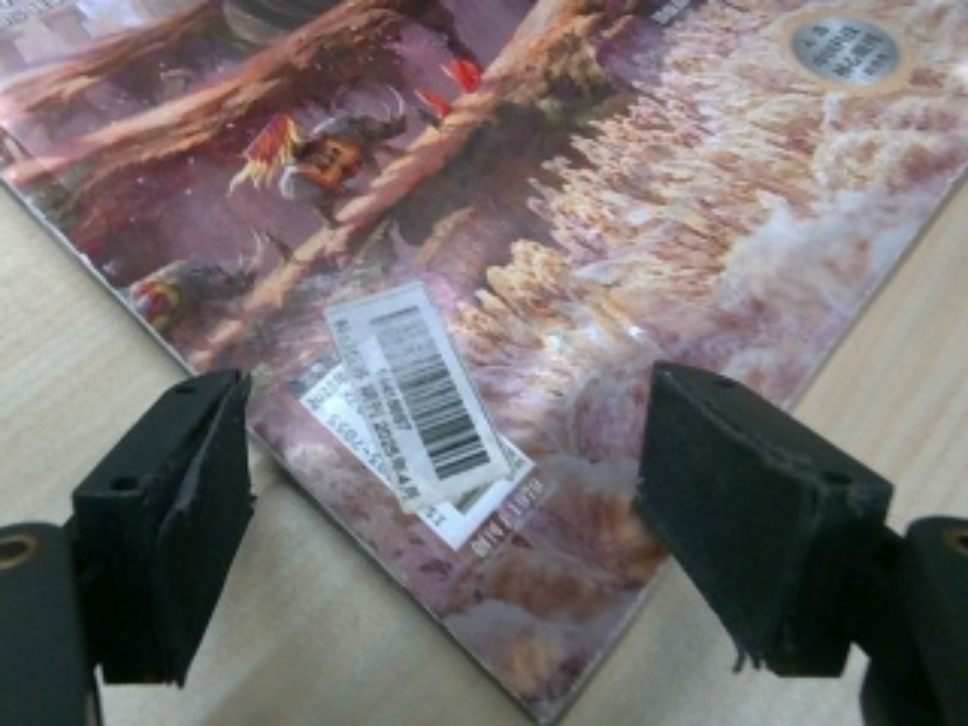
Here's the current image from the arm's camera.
- If you edit the photo so the round silver sticker at (842, 49) and the white barcode sticker at (425, 415) trade places, would the white barcode sticker at (425, 415) then be on the right or left of the round silver sticker at (842, 49)?
= right
- Counting pixel rows from the top of the image, which of the round silver sticker at (842, 49) or the white barcode sticker at (425, 415) has the lower row index?
= the round silver sticker
- When the cover at (642, 176) is dragged toward the photo's centre, which side of it leads, right or left?
= left
- Of the left or right border of the picture, which does the cover at (642, 176) sit away from?
= left
- Supposing the image were spun a quarter turn four times, would the round silver sticker at (842, 49) lie to the right or left of the white barcode sticker at (425, 415)?
= right
